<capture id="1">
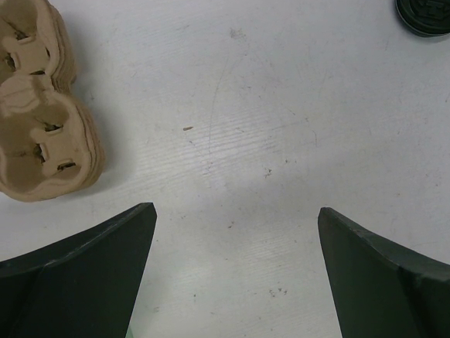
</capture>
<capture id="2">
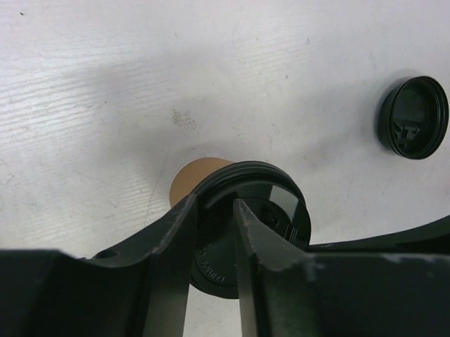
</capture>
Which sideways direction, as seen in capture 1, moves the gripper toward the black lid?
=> Right
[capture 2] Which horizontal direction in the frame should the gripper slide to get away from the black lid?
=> Left
